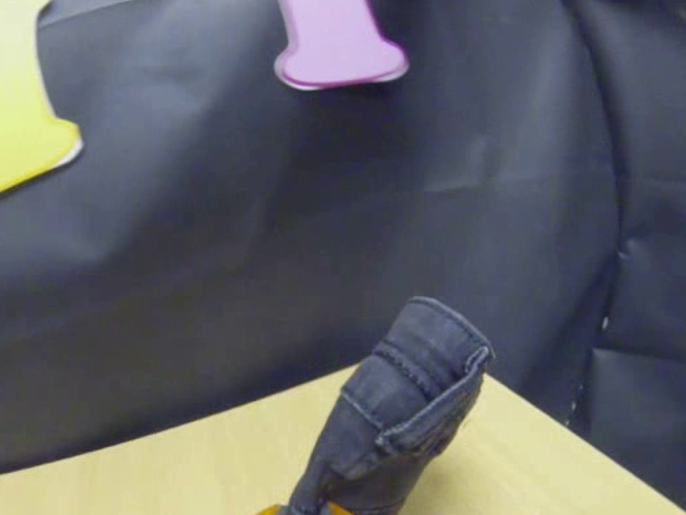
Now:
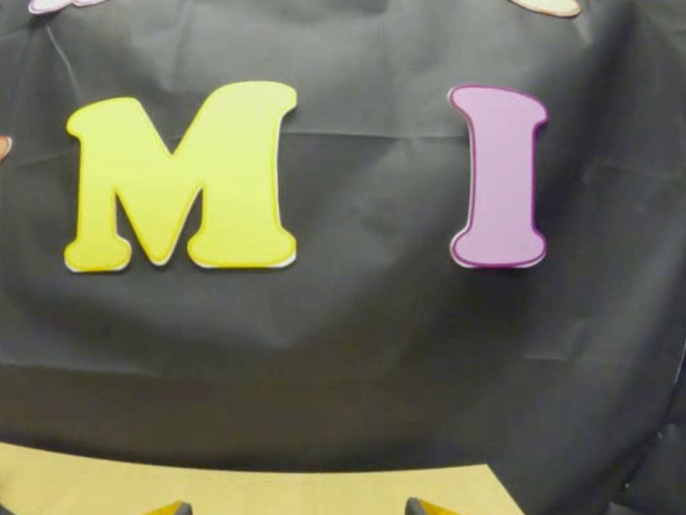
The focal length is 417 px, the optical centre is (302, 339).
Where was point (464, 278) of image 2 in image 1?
[309, 106]
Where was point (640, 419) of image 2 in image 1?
[594, 244]
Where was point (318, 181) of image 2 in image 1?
[92, 58]
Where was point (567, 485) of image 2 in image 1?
[540, 334]
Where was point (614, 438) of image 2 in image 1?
[572, 271]
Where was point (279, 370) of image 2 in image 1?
[114, 292]
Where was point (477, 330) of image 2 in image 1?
[352, 170]
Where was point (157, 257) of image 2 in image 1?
out of view
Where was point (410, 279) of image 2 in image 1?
[236, 120]
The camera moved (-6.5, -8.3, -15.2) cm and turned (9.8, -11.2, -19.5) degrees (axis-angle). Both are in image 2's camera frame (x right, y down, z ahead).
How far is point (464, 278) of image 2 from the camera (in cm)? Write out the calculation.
Same point in image 1: (309, 106)
Lens distortion: too large to triangulate
Depth ≈ 56.0 cm
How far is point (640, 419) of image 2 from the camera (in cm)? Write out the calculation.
Same point in image 1: (594, 244)
Lens distortion: too large to triangulate
Depth ≈ 60.6 cm
